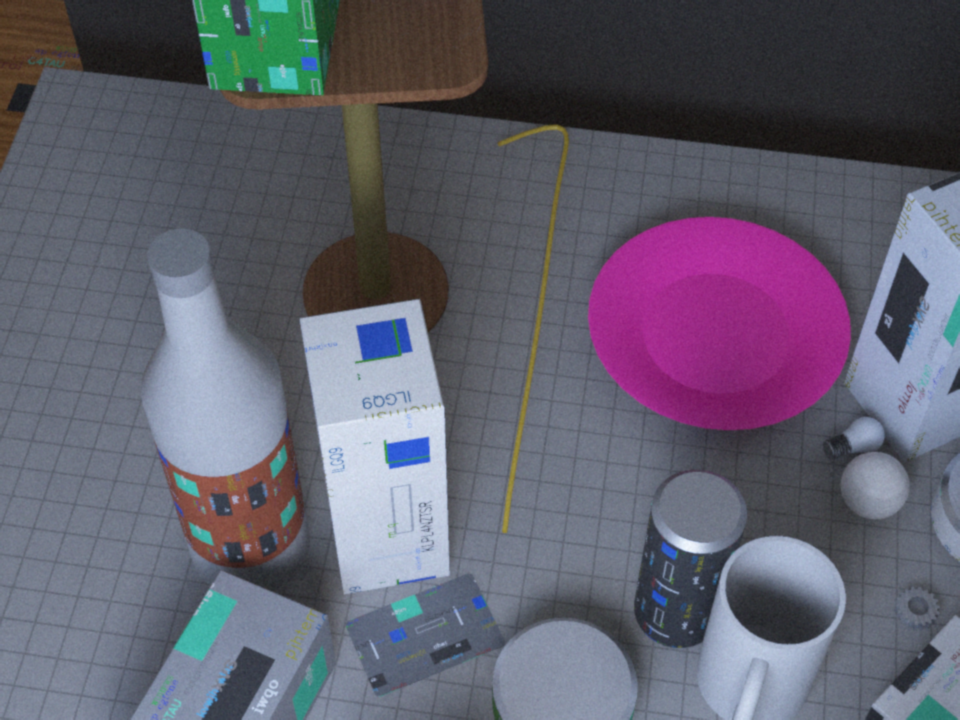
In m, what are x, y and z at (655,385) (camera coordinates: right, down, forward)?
(0.118, 0.017, 1.096)

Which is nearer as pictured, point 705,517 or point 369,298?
point 705,517

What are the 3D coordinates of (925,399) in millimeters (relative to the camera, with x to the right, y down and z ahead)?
(278, 25, 1017)

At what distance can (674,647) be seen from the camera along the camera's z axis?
0.99m

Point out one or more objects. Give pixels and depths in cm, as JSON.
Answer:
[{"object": "bottle", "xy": [221, 426], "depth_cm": 86.2}]

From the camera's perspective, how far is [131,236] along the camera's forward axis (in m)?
1.18

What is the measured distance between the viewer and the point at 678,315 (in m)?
1.14

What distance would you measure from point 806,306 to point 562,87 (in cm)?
30.9

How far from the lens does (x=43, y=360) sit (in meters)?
1.12

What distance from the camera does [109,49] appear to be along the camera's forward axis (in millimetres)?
1370

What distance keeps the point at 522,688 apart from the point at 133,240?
1.490 feet

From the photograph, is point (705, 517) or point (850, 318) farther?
point (850, 318)

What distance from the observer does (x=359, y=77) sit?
0.88 m

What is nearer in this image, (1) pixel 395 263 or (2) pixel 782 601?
(2) pixel 782 601

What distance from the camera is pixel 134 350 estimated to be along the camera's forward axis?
3.692 feet

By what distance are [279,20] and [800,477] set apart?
1.531 ft

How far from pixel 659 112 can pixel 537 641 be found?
0.53 metres

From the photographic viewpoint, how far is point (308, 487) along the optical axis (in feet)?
3.49
